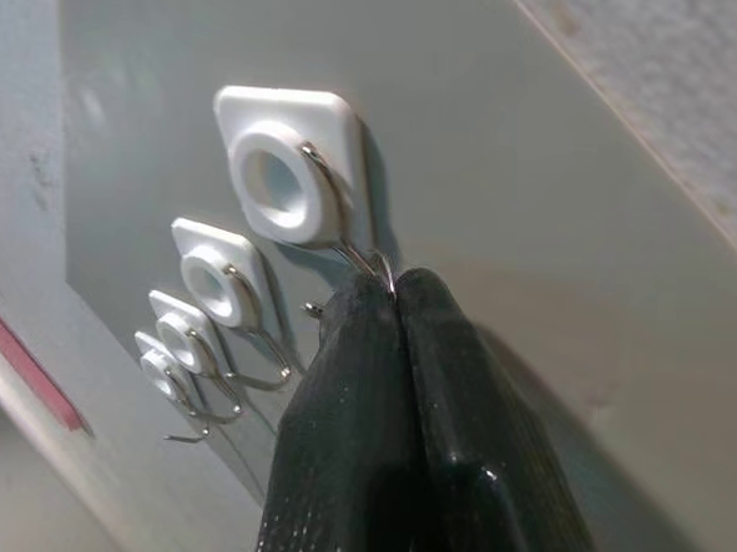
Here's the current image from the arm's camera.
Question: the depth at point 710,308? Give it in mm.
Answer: ~82 mm.

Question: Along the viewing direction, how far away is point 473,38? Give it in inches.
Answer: ~3.2 in.

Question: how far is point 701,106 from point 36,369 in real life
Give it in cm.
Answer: ~75.6 cm.

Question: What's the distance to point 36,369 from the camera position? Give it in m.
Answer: ~0.644 m.

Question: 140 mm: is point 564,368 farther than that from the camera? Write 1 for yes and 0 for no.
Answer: 0

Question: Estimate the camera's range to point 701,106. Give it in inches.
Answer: ~2.8 in.

